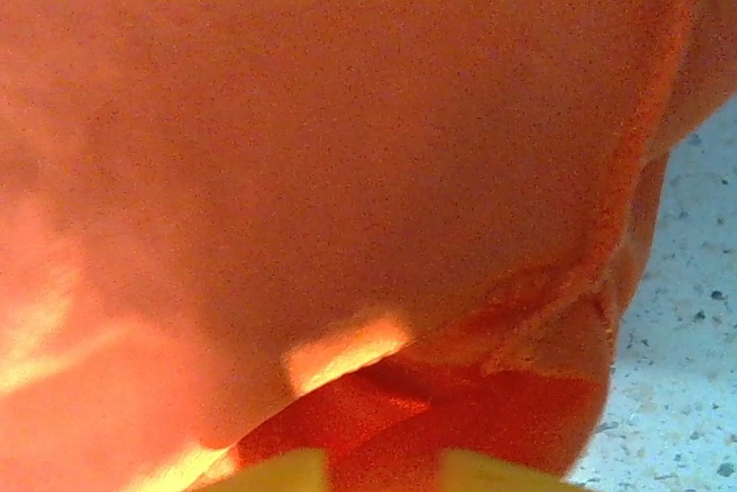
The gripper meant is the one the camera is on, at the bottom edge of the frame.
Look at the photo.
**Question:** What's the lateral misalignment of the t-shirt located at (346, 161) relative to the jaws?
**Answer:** Left 0.3in

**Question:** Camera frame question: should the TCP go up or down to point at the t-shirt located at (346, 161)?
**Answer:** Up

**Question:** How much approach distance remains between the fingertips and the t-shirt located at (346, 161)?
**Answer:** 1.1in

